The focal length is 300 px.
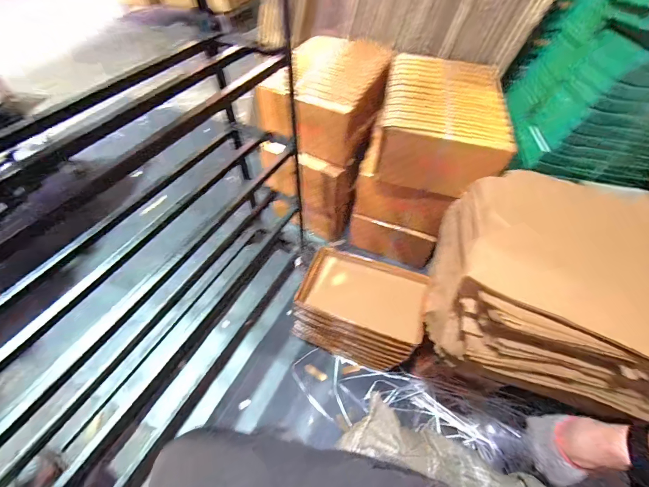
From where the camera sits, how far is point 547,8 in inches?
38.61

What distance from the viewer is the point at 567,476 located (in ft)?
1.489

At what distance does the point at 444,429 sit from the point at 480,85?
44.20 inches

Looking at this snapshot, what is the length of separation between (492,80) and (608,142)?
1.379 feet

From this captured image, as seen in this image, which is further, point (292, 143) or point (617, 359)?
point (292, 143)

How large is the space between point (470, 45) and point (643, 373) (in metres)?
1.135

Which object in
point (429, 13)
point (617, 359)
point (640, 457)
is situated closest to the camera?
point (640, 457)

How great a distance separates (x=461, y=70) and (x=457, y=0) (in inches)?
9.24

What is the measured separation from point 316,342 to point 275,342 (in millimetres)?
182

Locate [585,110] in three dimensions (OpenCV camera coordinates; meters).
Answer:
(0.733, -0.373, 0.834)

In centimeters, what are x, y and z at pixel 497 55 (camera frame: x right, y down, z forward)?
(63.7, -69.3, 109.1)

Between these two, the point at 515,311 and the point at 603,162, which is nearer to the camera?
the point at 515,311

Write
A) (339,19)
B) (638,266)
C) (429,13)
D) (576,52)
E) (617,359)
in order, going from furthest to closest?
(339,19), (429,13), (576,52), (638,266), (617,359)

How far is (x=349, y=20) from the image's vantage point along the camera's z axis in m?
1.286

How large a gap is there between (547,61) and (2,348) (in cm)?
161.3

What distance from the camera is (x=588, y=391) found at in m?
0.531

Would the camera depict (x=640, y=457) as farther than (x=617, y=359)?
No

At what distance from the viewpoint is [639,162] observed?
829 millimetres

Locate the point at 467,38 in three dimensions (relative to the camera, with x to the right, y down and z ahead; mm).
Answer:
(522, -750, 1085)

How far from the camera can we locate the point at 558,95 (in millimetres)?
958

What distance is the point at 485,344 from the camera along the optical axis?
21.17 inches

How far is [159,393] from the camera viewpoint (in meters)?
0.970

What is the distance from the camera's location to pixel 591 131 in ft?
2.713
